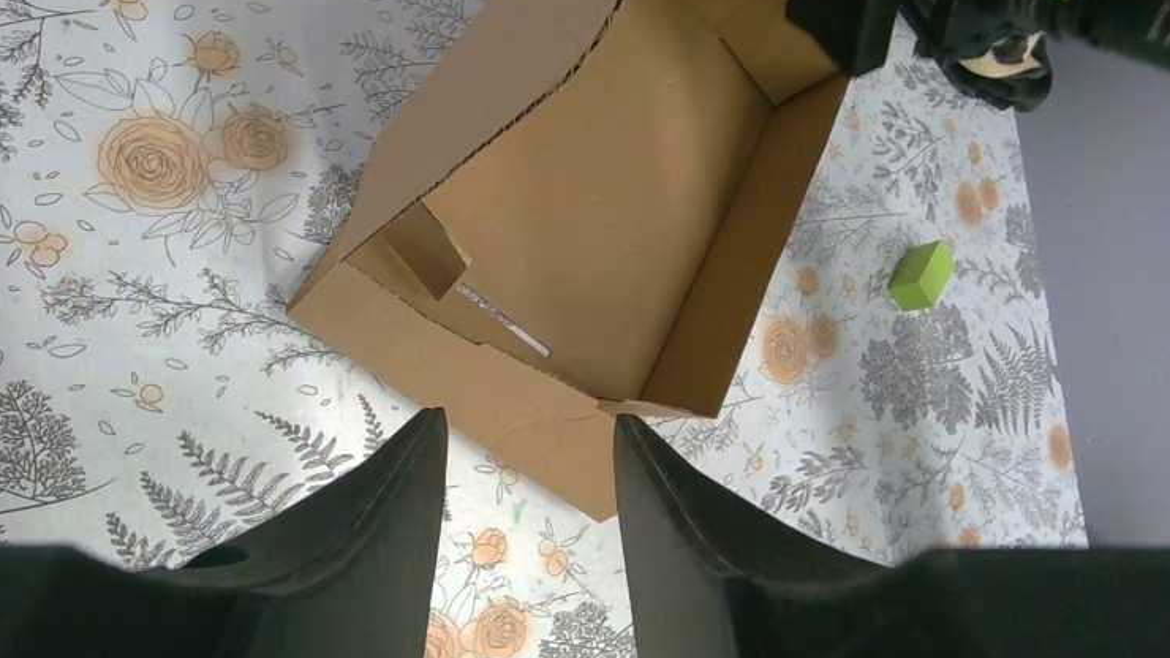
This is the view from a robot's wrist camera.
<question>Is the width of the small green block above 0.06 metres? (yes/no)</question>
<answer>No</answer>
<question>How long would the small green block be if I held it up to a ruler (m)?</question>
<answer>0.057 metres or so.</answer>
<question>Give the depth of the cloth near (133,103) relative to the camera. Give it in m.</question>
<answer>The camera is 0.270 metres from the cloth near (133,103).</answer>
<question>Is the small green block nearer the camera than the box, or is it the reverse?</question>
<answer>The nearer one is the box.</answer>
